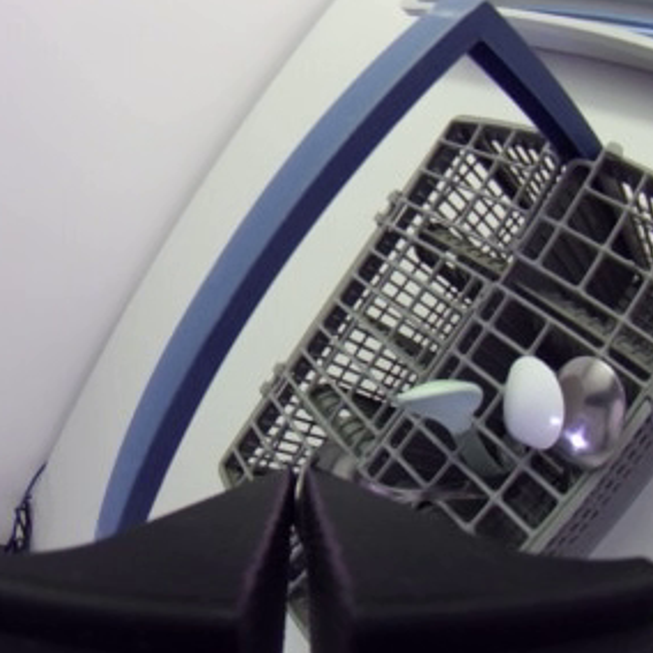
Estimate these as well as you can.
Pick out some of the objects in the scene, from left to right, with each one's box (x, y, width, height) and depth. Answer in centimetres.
1. white spoon: [393, 379, 115, 99]; 14.6 cm
2. white spoon: [504, 356, 62, 95]; 13.4 cm
3. metal spoon: [554, 356, 71, 113]; 12.8 cm

